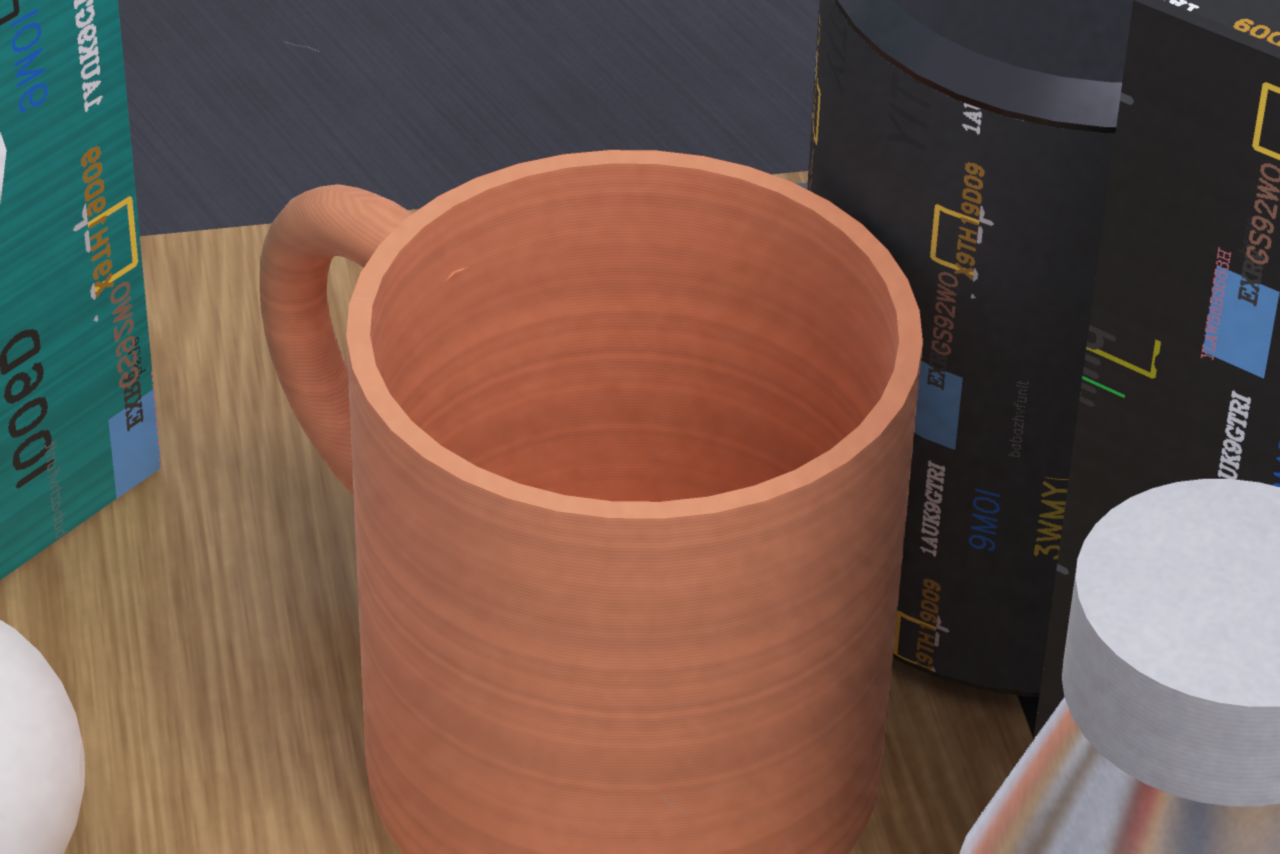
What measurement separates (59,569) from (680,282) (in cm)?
10.9

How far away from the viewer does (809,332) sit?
19.22 inches

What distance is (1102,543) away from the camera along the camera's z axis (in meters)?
0.33

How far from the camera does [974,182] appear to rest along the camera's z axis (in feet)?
1.50

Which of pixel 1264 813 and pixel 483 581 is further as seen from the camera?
pixel 483 581

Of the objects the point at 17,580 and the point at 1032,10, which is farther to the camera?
the point at 17,580

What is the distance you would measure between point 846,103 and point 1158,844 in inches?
6.46

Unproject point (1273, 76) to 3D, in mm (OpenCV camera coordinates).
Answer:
(63, -35, 354)

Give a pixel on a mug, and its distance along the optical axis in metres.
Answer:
(612, 391), 0.509 metres

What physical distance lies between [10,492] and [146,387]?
0.092 ft

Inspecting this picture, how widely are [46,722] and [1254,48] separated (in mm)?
191

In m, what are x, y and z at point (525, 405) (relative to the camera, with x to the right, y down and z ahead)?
(-0.016, -0.003, 0.506)

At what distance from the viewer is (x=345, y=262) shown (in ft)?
1.94

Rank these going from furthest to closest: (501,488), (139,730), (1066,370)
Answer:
(139,730), (1066,370), (501,488)

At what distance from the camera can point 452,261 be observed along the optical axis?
0.48 m

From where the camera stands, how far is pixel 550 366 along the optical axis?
503 millimetres

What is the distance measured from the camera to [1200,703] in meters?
0.32

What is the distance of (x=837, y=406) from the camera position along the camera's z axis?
49.0 centimetres
